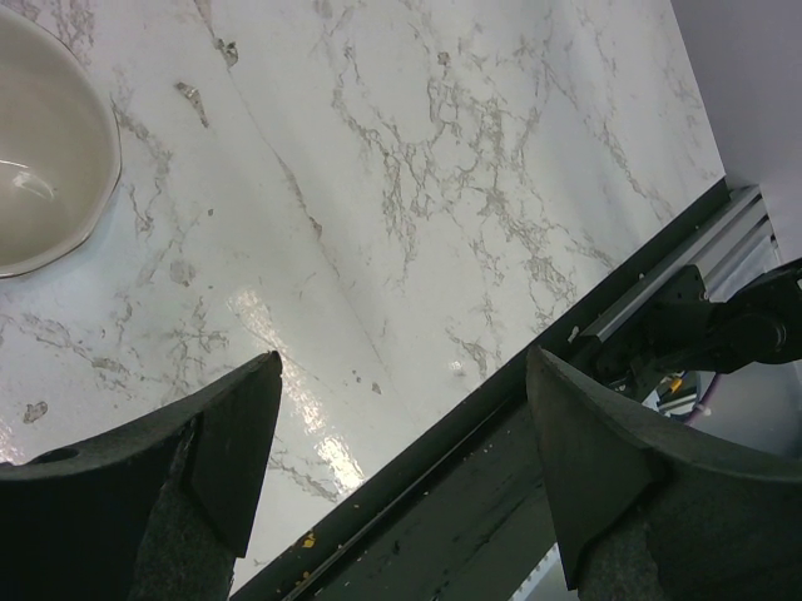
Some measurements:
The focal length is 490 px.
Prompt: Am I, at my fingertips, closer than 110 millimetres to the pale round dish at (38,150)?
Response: no

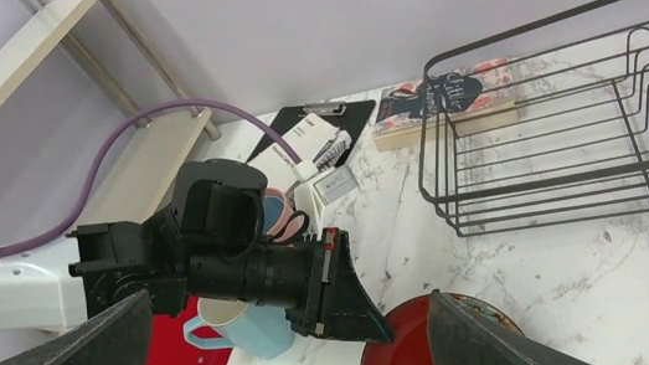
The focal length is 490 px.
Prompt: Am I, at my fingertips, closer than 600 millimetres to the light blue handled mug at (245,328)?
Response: yes

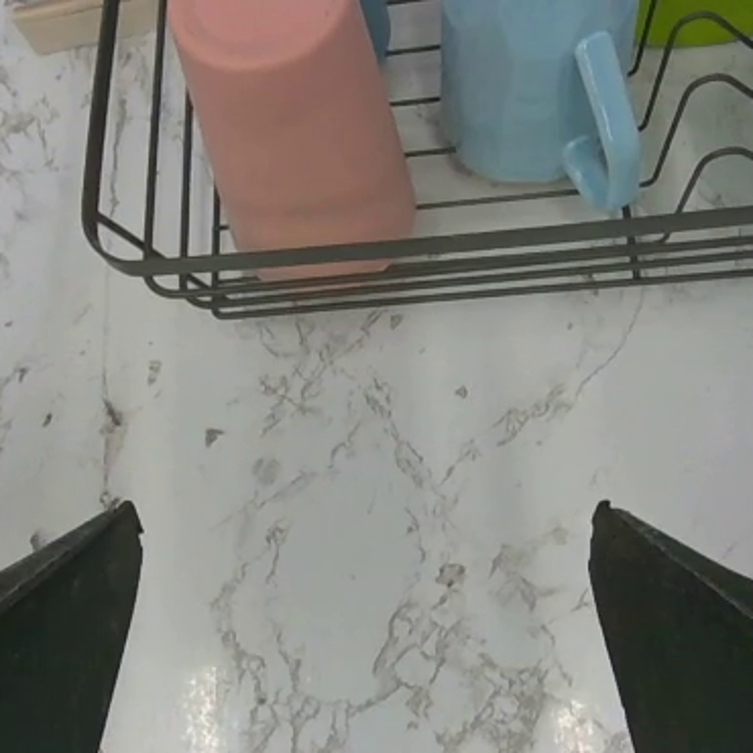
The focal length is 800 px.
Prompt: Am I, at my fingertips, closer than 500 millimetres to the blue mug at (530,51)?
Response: yes

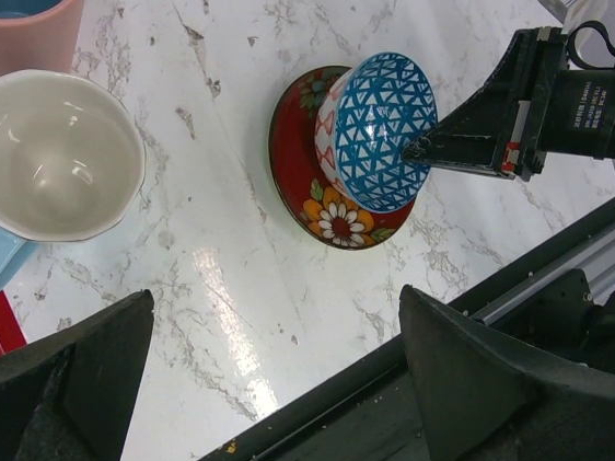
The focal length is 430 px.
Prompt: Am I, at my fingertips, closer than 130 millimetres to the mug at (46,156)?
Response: no

